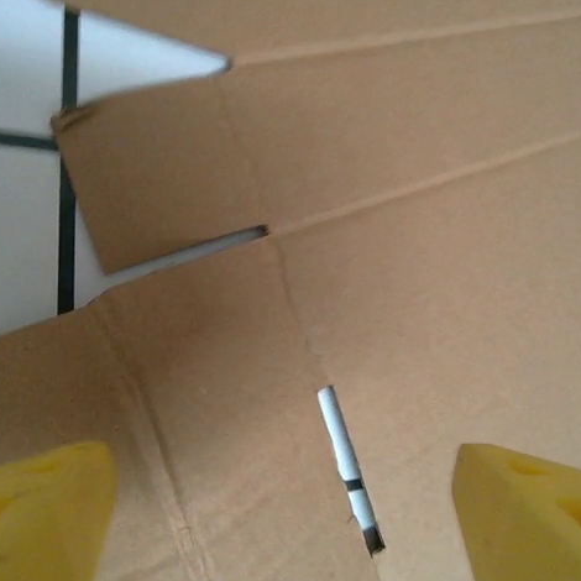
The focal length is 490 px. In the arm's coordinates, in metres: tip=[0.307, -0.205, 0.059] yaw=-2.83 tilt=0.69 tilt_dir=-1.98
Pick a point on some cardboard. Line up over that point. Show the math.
Cardboard: pixel (455, 173)
Where the gripper would land: (198, 416)
Gap right in the image ≈ 0.100 m
Gap up in the image ≈ 0.081 m
Image right, in the arm's axes = (cos(yaw), sin(yaw)) = (cos(-2.83), sin(-2.83)) = (-0.952, -0.307)
Image up, in the arm's axes = (-sin(yaw), cos(yaw)) = (0.307, -0.952)
Move = gap right · image right + gap up · image up = 0.100 · (-0.952, -0.307) + 0.081 · (0.307, -0.952) = (-0.070, -0.108) m
Goal = tip + move = (0.307, -0.205) + (-0.070, -0.108) = (0.237, -0.313) m
Distance to move = √((-0.070)² + (-0.108)²) = 0.129 m
Lined up before the move (within 0.02 m)? 0.129 ≥ 0.02, so no
